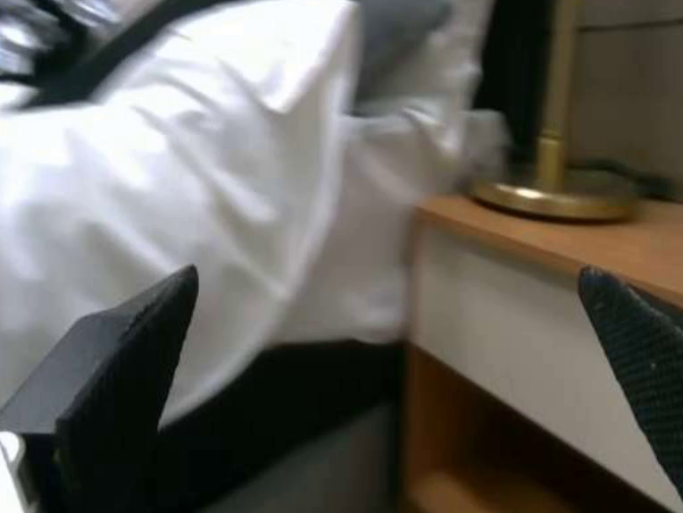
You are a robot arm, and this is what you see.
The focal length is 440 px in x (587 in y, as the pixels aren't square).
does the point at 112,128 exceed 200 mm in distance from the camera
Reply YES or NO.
YES
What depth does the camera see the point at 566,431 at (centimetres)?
46
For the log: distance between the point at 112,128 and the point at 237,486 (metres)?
0.37
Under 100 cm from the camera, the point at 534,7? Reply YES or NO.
YES
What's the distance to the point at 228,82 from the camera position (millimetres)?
389
